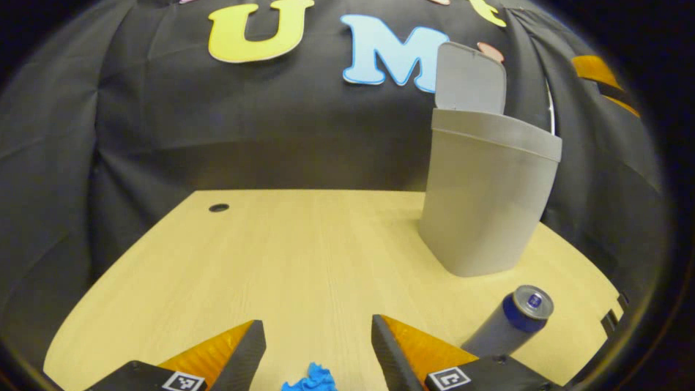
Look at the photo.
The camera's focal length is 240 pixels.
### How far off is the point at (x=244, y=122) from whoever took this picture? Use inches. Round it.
roughly 25 in

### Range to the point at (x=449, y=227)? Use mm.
roughly 435 mm

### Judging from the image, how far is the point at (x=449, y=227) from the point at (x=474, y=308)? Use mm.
roughly 186 mm

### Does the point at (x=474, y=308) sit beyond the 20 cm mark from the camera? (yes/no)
yes

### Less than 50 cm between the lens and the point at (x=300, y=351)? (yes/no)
yes

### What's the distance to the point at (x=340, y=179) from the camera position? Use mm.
roughly 800 mm

